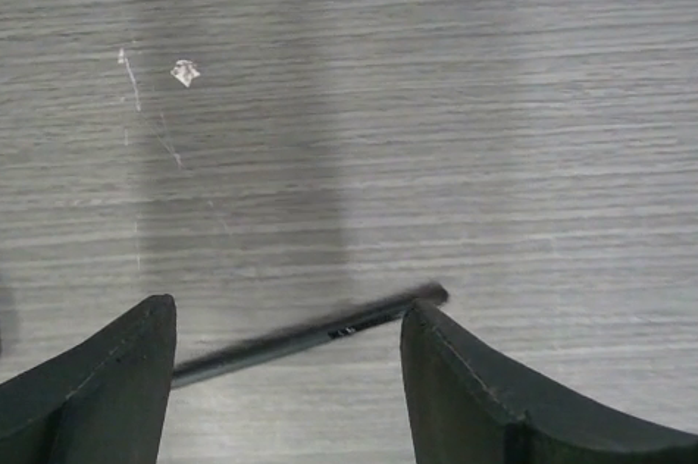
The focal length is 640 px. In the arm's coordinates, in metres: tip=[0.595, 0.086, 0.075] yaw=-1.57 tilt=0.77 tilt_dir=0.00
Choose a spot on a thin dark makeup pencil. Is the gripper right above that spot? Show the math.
Thin dark makeup pencil: pixel (246, 354)
Where the gripper would land: (284, 274)
Error right in the image ~ -0.013 m
Error up in the image ~ -0.027 m
Image right, in the arm's axes = (cos(yaw), sin(yaw)) = (cos(-1.57), sin(-1.57)) = (0.001, -1.000)
Image up, in the arm's axes = (-sin(yaw), cos(yaw)) = (1.000, 0.001)
Move = error right * image right + error up * image up = -0.013 * (0.001, -1.000) + (-0.027) * (1.000, 0.001) = (-0.027, 0.013) m
Target = tip + move = (0.595, 0.086) + (-0.027, 0.013) = (0.568, 0.099) m
Distance to move = sqrt((-0.027)**2 + 0.013**2) = 0.030 m
Lined up (within 0.02 m)? 0.030 >= 0.02, so no
